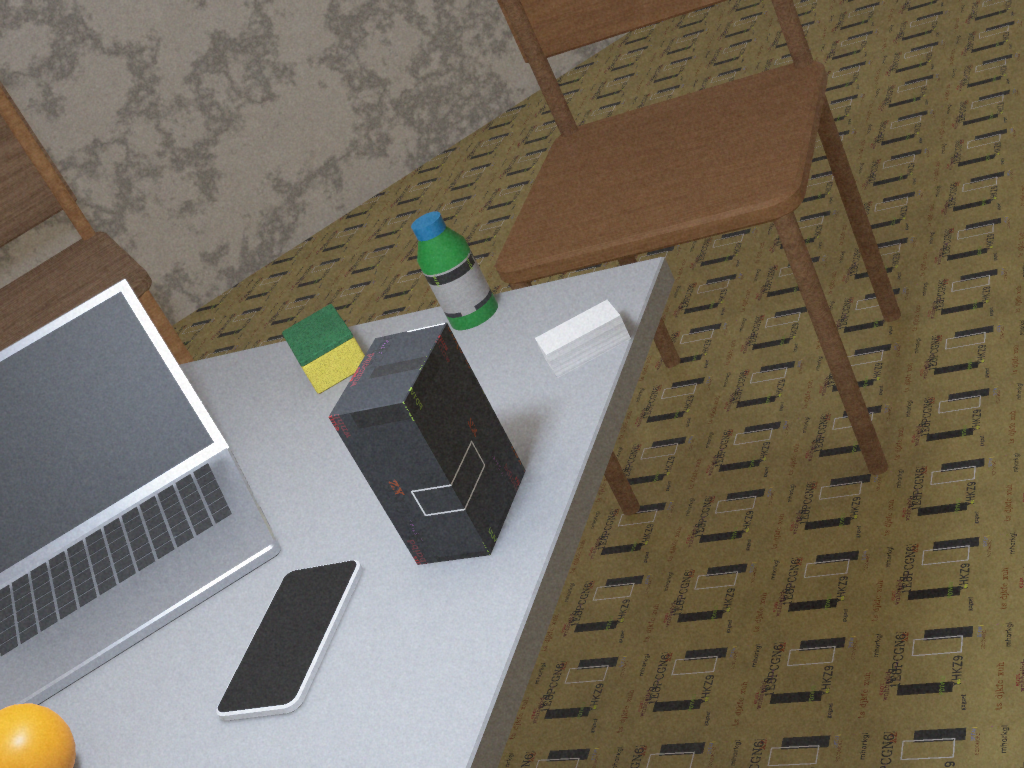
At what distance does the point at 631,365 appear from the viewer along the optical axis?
1245mm

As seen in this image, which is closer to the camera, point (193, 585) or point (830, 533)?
point (193, 585)

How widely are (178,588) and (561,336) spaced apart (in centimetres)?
38.3

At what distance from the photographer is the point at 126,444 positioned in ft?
4.52

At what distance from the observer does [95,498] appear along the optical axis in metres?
1.37

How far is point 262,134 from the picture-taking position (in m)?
3.61

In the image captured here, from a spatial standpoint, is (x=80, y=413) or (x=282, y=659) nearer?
(x=282, y=659)

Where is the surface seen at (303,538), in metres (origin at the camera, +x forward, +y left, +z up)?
(1.217, 0.173, -0.128)

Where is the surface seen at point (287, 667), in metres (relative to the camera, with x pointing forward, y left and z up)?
(1.066, 0.163, -0.205)

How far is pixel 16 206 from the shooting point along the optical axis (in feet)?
9.34

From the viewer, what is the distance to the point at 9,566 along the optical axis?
1352 mm

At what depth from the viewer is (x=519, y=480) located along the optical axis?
1.15m

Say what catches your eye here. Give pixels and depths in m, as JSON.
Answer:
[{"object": "box", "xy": [429, 444], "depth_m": 1.036}, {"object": "bottle", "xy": [453, 273], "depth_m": 1.368}]

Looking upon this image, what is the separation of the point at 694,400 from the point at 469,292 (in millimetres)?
1085

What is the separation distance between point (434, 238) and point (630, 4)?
3.050 feet

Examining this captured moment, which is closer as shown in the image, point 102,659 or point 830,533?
point 102,659

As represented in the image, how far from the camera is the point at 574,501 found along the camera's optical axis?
1.11m

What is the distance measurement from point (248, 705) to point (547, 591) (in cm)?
22.8
